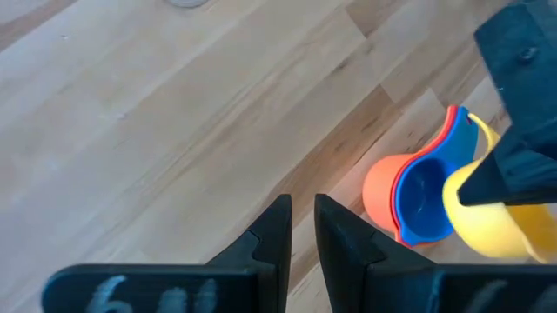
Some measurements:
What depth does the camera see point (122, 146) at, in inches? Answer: 9.2 in
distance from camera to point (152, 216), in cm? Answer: 24.2 cm
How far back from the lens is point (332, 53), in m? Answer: 0.285 m
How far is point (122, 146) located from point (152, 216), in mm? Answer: 65 mm
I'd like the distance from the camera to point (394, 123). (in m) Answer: 0.307 m
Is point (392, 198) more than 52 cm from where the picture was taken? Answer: no
